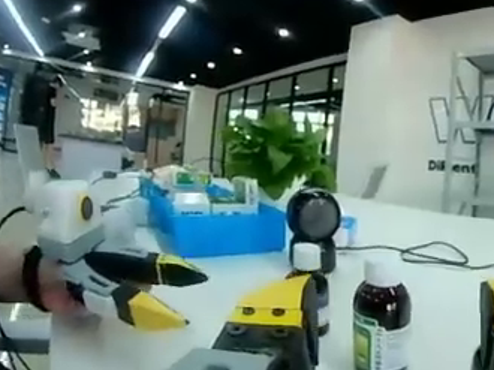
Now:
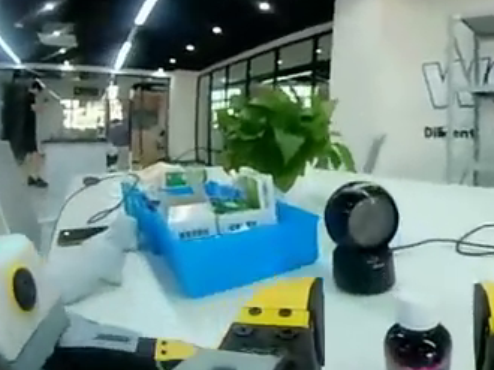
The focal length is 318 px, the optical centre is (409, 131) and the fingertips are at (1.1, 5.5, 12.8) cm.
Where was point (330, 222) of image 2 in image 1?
[289, 216]
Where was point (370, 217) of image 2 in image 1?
[318, 215]
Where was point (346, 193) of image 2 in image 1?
[303, 194]
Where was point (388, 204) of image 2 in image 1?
[333, 206]
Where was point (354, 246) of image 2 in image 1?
[304, 236]
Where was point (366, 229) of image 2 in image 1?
[313, 224]
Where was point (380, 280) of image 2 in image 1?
[321, 265]
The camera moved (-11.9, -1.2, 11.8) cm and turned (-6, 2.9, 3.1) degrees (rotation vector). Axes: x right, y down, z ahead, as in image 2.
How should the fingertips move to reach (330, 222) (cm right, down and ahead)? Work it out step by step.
In image 1: (289, 216)
Lens distortion: too large to triangulate
Depth by eye ≈ 36.4 cm
Right of the camera ≈ -9.6 cm
Down from the camera ≈ 11.0 cm
Offset = (right, down, depth) - fingertips = (-9.6, 11.0, 36.4) - (1.1, 5.5, 12.8) = (-10.7, 5.5, 23.6) cm
Would the fingertips close on that exact spot? no
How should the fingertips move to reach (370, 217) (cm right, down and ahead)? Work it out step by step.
In image 1: (318, 215)
Lens distortion: too large to triangulate
Depth by eye ≈ 36.9 cm
Right of the camera ≈ -4.6 cm
Down from the camera ≈ 10.4 cm
Offset = (right, down, depth) - fingertips = (-4.6, 10.4, 36.9) - (1.1, 5.5, 12.8) = (-5.7, 4.9, 24.1) cm
Would the fingertips close on that exact spot? no
